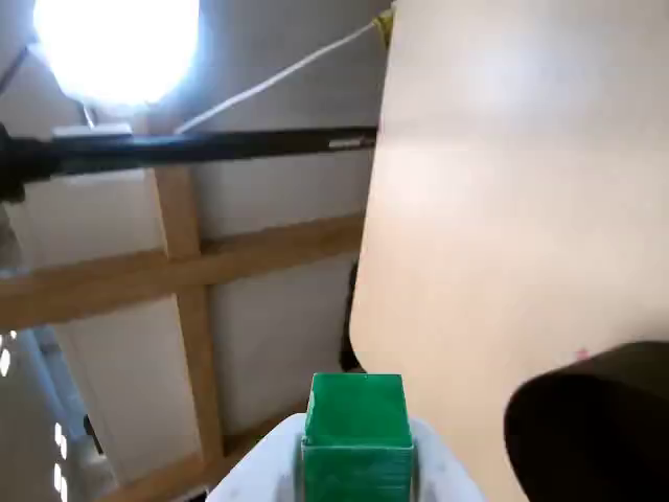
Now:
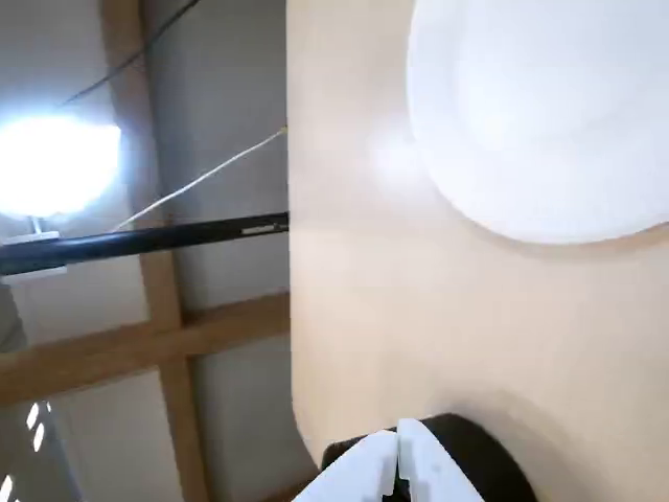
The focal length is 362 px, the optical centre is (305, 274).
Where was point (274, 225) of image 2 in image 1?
[360, 139]
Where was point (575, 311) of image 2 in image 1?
out of view
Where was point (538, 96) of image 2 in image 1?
out of view
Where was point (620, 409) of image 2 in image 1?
out of view
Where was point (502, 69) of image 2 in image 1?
out of view
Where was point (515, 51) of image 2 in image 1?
out of view
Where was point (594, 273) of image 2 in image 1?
out of view
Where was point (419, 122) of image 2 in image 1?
out of view
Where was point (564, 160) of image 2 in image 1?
out of view
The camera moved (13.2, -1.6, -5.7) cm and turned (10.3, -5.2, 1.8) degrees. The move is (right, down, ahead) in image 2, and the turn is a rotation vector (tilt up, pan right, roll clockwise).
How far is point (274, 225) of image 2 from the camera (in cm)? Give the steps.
In image 1: (360, 139)
Lens distortion: small
Corrected for the turn = (360, 139) rotated by (-10.3, 5.2, -1.8) degrees = (388, 205)
Parallax in x = 388 − 274 = 114 px
Pixels from centre = 388 − 305 = 83 px
Depth = (focal length × move right − pixels from centre × move ahead) / parallax = (362 × 13.2 − 83 × (-5.7)) / 114 = (4778.4 − (-473.1)) / 114 = 5251.5 / 114 = 46.1 cm
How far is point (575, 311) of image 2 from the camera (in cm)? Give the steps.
In image 1: out of view, so can't triangulate
Depth ≈ 16.6 cm
